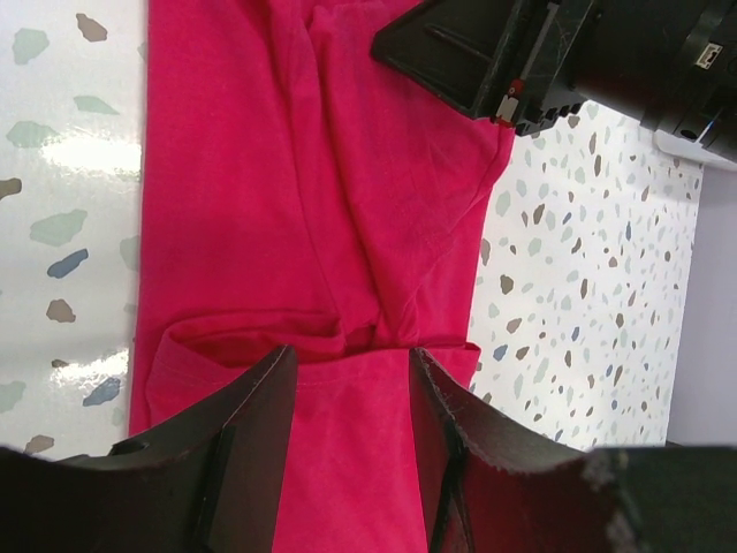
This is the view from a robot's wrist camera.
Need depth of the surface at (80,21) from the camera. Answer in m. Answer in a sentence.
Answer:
The z-distance from the camera to the surface at (80,21) is 0.173m.
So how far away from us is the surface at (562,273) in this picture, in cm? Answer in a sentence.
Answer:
The range from the camera to the surface at (562,273) is 41.4cm.
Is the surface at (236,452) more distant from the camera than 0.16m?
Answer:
no
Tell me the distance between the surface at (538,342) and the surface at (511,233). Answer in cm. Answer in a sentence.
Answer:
Measured in 3D, the distance from the surface at (538,342) to the surface at (511,233) is 11.1cm.
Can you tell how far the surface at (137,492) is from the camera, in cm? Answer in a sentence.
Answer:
Seen from the camera, the surface at (137,492) lies at a depth of 4.6cm.
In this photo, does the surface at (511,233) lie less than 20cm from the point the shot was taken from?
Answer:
no
